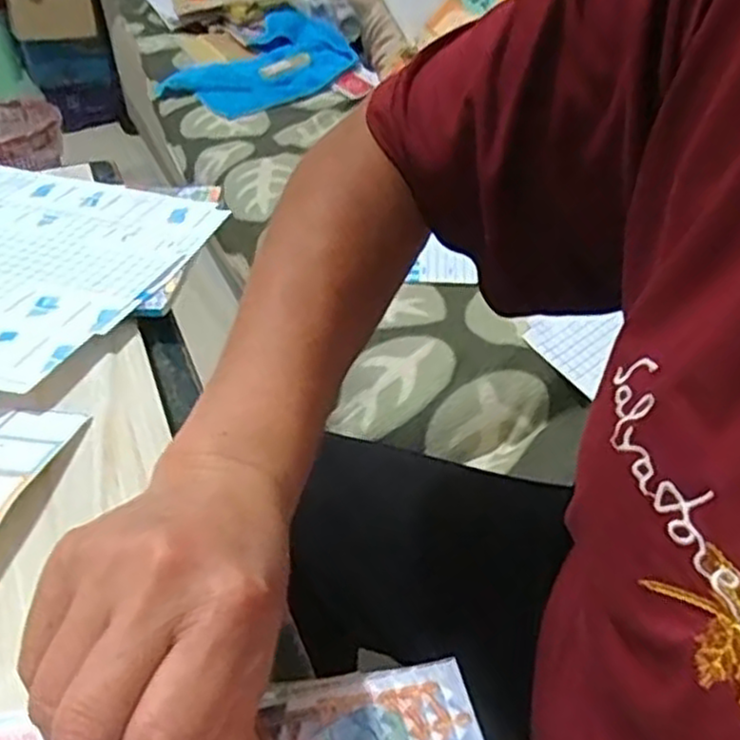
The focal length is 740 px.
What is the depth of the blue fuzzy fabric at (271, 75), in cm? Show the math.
Edges: (156, 92), (358, 56)
Real size ~ 36.3 cm
Size in the image = sqrt((358 - 156)**2 + (92 - 56)**2) = 205 px
Depth = focal length * real size / size in the image = 740 * 36.3 / 205 = 131.0 cm
